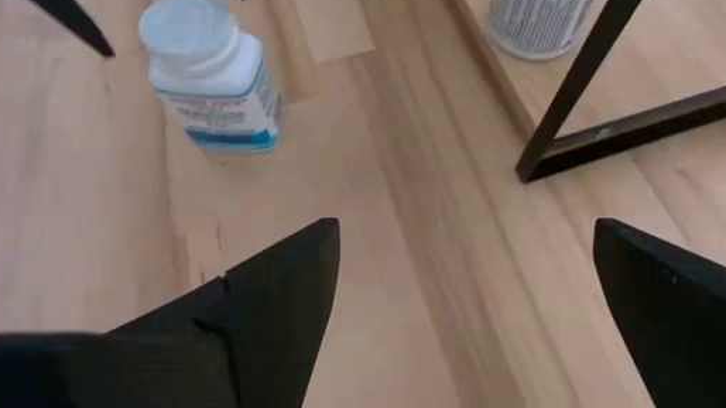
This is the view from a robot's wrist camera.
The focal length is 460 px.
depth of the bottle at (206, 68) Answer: ~201mm
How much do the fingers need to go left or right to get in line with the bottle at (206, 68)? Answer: Left: 109mm
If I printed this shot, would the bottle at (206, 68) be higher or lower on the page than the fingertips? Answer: Higher
